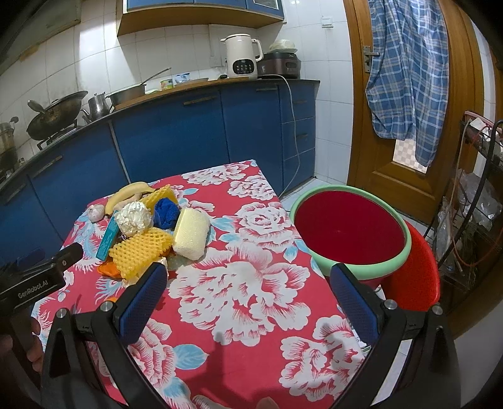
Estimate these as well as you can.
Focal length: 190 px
Query: Suppose the wooden door at column 362, row 136 and the white sponge at column 191, row 234 were aligned directly in front of the lens, one behind the other. Which would hide the other, the wooden door at column 362, row 136 or the white sponge at column 191, row 234?
Result: the white sponge
Query: If the white sponge at column 191, row 234 and the wooden door at column 362, row 136 were towed in a line straight toward the camera, would the wooden door at column 362, row 136 be in front?
Result: no
Query: Scanning the photo from right to left, which object comes up first: the white sponge at column 191, row 234 or the wooden door at column 362, row 136?
Result: the wooden door
Query: If the arms must not cross, with one working from the image's left and the other from its right, which object goes to the left arm, the wooden door at column 362, row 136 or the white sponge at column 191, row 234?
Result: the white sponge
Query: If the photo is revealed on screen with an upward wipe, which of the white sponge at column 191, row 234 or the wooden door at column 362, row 136 shows up first?
Result: the white sponge
